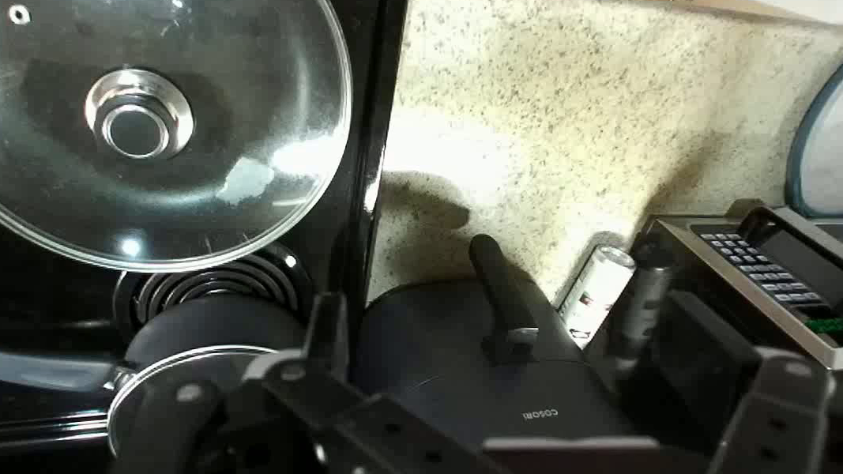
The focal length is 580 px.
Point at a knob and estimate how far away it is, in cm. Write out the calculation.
Position in the image: (139, 116)
Endpoints: (139, 69), (139, 159)
Size in the image = 159 − 69 = 90 px
Real size ≈ 5.8 cm
Distance = focal length × real size ÷ size in the image = 580 × 5.8 ÷ 90 = 37.4 cm
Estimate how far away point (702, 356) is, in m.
0.138
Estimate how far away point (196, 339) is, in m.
0.483
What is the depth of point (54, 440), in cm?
62.6
